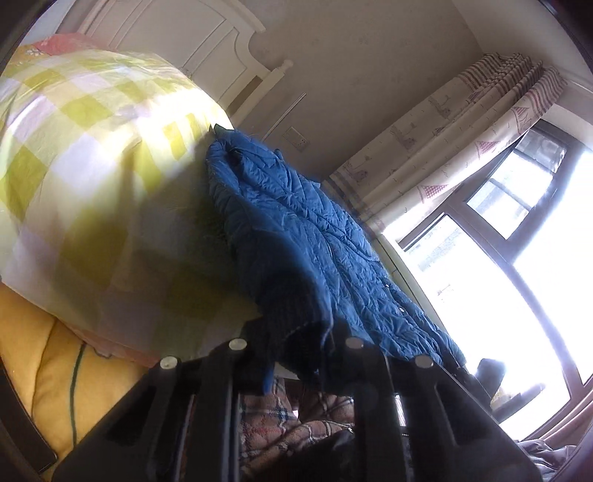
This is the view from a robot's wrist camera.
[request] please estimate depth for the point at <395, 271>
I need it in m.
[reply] 0.879 m
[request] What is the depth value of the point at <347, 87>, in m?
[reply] 1.185 m
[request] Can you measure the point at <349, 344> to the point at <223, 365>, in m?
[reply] 0.048 m
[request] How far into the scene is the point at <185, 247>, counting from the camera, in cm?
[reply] 21.2 cm
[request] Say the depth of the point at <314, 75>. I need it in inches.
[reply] 43.8 in
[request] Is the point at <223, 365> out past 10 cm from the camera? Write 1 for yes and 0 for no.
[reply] 0
